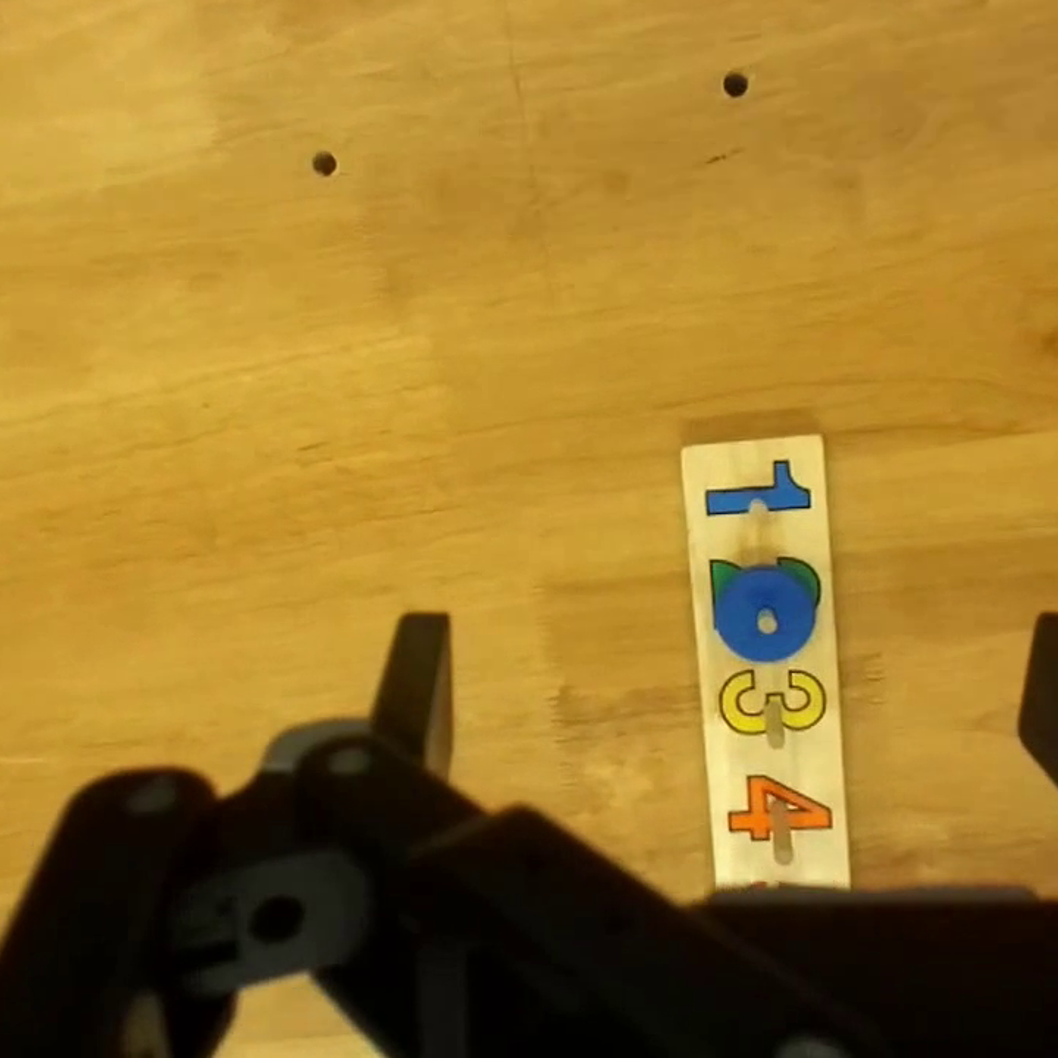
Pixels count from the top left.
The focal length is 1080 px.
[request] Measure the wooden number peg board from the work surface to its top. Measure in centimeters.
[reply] 1.5
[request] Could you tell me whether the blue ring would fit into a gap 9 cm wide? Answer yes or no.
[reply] yes
